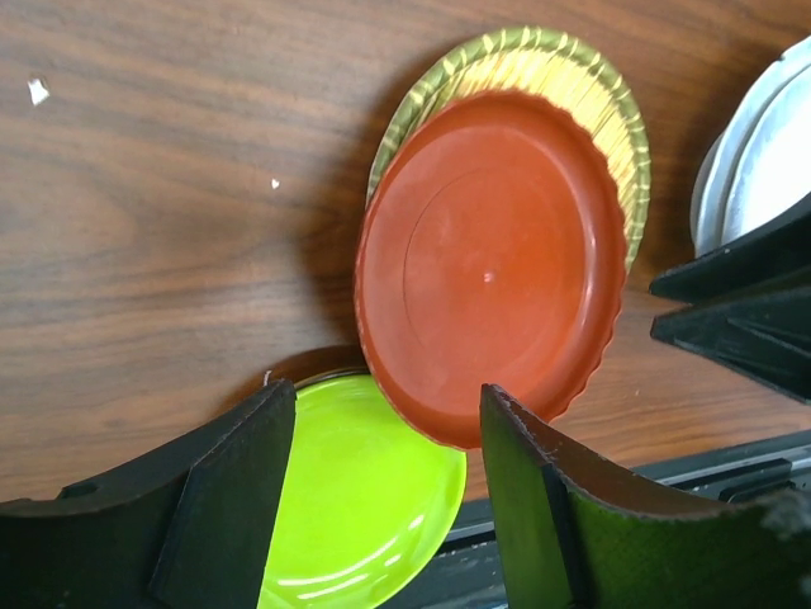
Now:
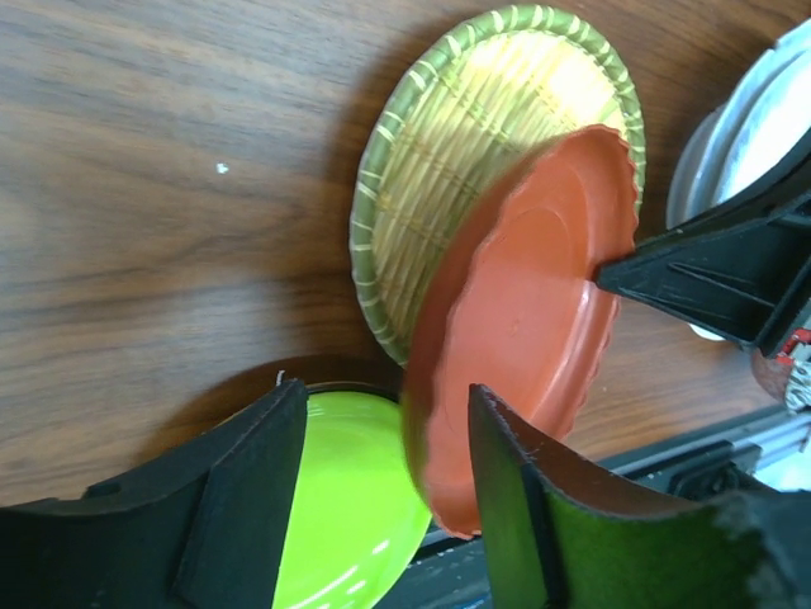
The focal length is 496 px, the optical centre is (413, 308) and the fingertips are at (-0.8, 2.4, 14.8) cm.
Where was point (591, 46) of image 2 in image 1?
[583, 58]
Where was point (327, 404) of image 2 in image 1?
[364, 384]
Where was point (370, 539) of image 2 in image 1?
[406, 514]
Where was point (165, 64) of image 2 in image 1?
[232, 103]
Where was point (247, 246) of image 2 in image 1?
[295, 248]
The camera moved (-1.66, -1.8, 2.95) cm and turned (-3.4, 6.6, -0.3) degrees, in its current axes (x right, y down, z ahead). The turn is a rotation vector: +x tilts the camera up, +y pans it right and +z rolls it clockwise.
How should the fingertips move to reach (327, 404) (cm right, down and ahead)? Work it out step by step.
Match in image 1: (364, 384)
Lens distortion: small
Without the rotation = (364, 384) rotated by (3.4, -6.6, 0.3) degrees = (306, 355)
Shift in y = 355 - 404 = -49 px
Pixels from centre = 355 - 308 = 47 px
Depth = (focal length × move down - pixels from centre × move ahead) / shift = (496 × (-1.8) - 47 × 2.95) / (-49) = (-892.8 - 138.65) / (-49) = -1031.45 / (-49) = 21.1 cm
Right of the camera = (x - centre x) × depth / focal length = (327 - 413) × 21.1 / 496 = -3.7 cm
Down from the camera = (y - centre y) × depth / focal length = (404 - 308) × 21.1 / 496 = 4.1 cm
From the fingertips = (right, down, depth) - fingertips = (-3.7, 4.1, 21.1) - (-0.8, 2.4, 14.8) = (-2.9, 1.7, 6.3) cm
Between the fingers? no
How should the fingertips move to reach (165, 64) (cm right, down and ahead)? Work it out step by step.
Match in image 1: (232, 103)
Lens distortion: small
Without the rotation = (232, 103) rotated by (3.4, -6.6, 0.3) degrees = (159, 55)
Shift in y = 55 - 64 = -9 px, too small to triangulate
Depth by eye ≈ 15.6 cm
Right of the camera ≈ -7.9 cm
Down from the camera ≈ -7.8 cm
From the fingertips = (right, down, depth) - fingertips = (-7.9, -7.8, 15.6) - (-0.8, 2.4, 14.8) = (-7.1, -10.2, 0.8) cm
Between the fingers? no
